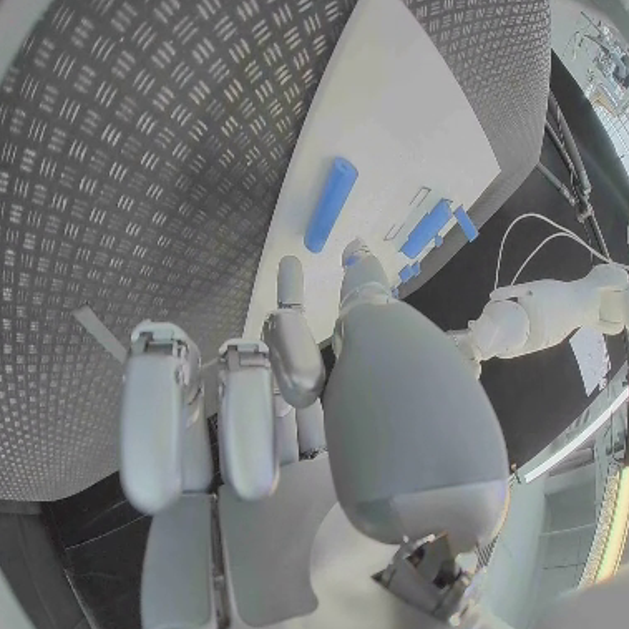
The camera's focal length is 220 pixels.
Depth of the spot at pixel <279, 236> from the viewer (centimetres)? Number only. -> 13.8
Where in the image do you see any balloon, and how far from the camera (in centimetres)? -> Not visible
Camera-to-peg near <329, 203> range (centimetres)? Number only. -> 11.6
How far would I have to move to get from the spot at pixel <133, 282> to the spot at pixel <206, 289> in a straight line (centimetres)? Number only. -> 4.9
